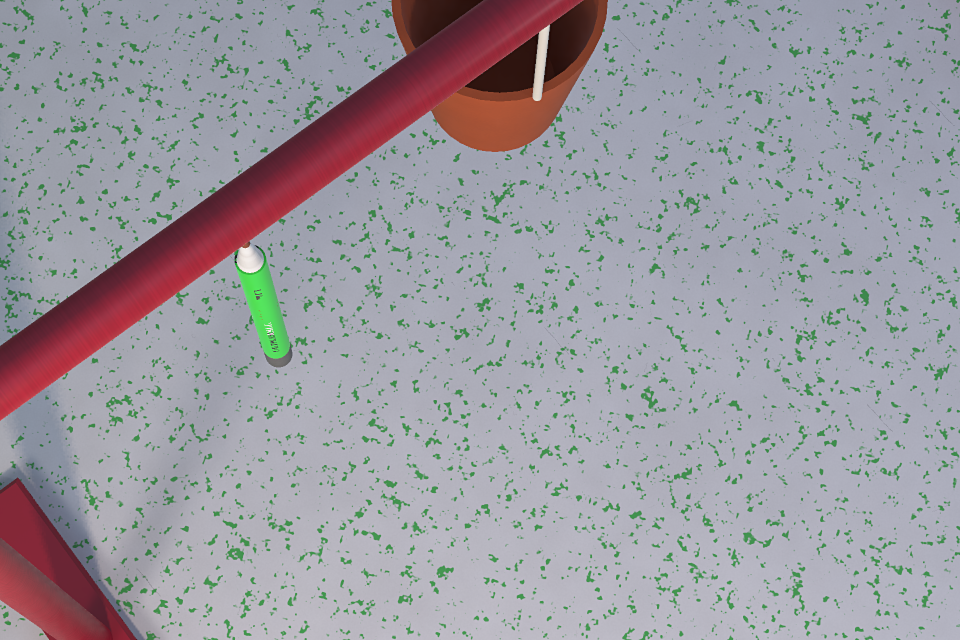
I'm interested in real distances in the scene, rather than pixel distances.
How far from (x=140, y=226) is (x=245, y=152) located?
59 millimetres

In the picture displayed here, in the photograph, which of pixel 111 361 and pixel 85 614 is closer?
pixel 85 614

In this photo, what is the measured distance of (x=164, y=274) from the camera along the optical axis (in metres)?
0.622

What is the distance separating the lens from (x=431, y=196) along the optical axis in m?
1.060

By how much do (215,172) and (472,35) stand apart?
43.9 centimetres

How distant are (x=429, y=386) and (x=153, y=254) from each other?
0.423m

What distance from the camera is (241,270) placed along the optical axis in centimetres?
67.6

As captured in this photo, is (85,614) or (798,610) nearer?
(85,614)

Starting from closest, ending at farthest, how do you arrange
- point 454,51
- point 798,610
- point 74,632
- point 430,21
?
point 454,51, point 430,21, point 74,632, point 798,610

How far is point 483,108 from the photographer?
0.748 meters

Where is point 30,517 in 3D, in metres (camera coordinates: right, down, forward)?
(-0.198, 0.087, 1.008)

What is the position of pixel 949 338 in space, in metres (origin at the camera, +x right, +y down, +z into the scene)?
(0.214, 0.008, 1.046)

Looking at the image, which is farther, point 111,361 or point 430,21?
point 111,361

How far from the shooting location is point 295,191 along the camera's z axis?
63.1cm

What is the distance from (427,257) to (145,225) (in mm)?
131

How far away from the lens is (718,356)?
104.2 centimetres

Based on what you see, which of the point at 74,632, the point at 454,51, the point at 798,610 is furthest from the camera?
the point at 798,610

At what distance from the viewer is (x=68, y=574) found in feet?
3.286

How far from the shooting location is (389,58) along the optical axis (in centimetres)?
107.6

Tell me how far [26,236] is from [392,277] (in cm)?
16.9

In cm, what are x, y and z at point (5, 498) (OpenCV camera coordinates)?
(-20.9, 7.9, 101.0)

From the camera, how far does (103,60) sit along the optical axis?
1074 mm

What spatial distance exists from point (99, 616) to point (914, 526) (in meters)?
0.362
